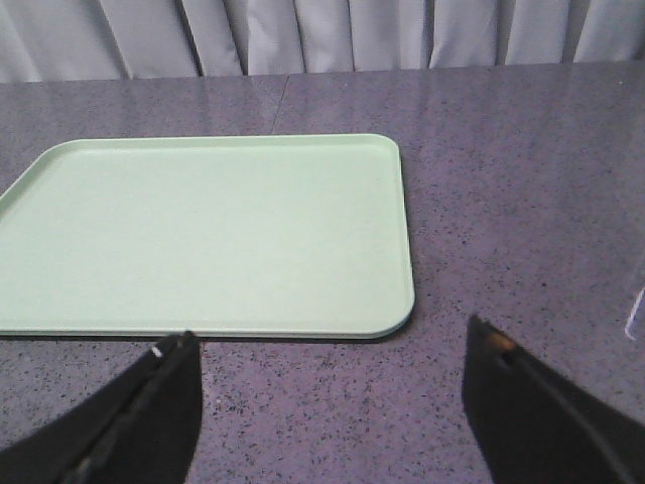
(1) Give me the range from the camera to pixel x=588, y=190. [cm] Leave out the unit.
Solution: 44.1
(2) Out of pixel x=348, y=86 and pixel x=258, y=370, which one is the farther away?
Solution: pixel x=348, y=86
(3) i need the depth for pixel x=187, y=270
[cm] Leave out the unit.
Solution: 38.7
(4) Is pixel x=201, y=200 or pixel x=449, y=62 the nearer one?
Solution: pixel x=201, y=200
(5) Say the depth of pixel x=107, y=128. [cm] Leave out the unit.
Solution: 59.9
